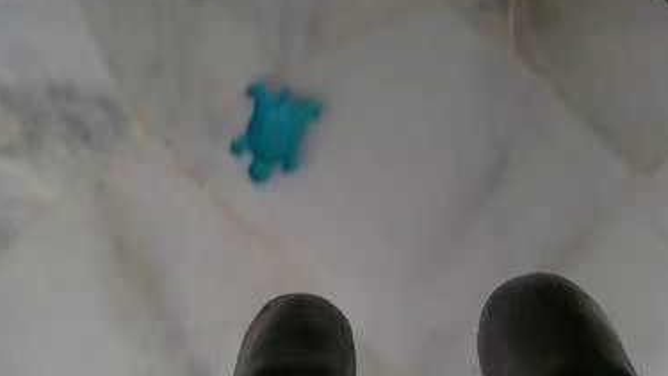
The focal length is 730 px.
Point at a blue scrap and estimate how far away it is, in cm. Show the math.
Pixel: (273, 129)
Edges: (251, 178), (290, 88)
Span in pixels = sqrt((290 - 251)^2 + (178 - 88)^2) = 98 px
Actual span ≈ 9.2 cm
Depth = focal length * actual span / span in pixels = 730 * 9.2 / 98 = 68.5 cm
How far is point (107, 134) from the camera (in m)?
0.710
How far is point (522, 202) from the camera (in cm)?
67.7
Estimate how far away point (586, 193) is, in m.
0.674
